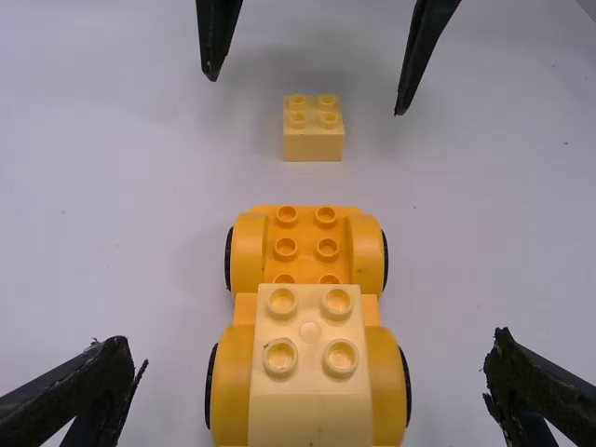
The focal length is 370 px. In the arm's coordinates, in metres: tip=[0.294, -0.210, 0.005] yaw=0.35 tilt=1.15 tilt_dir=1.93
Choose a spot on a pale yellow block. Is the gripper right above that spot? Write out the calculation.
Pale yellow block: at (310, 411)
Where the gripper would land: (308, 365)
Error right in the picture ~ 0.000 m
Error up in the picture ~ -0.011 m
Picture right, in the arm's axes = (cos(yaw), sin(yaw)) = (cos(0.35), sin(0.35)) = (0.939, 0.343)
Picture up, in the arm's axes = (-sin(yaw), cos(yaw)) = (-0.343, 0.939)
Move = error right * picture right + error up * picture up = 0.000 * (0.939, 0.343) + (-0.011) * (-0.343, 0.939) = (0.004, -0.010) m
Target = tip + move = (0.294, -0.210) + (0.004, -0.010) = (0.298, -0.220) m
Distance to move = sqrt(0.004**2 + (-0.010)**2) = 0.011 m
Lined up (within 0.02 m)? 0.011 < 0.02, so yes
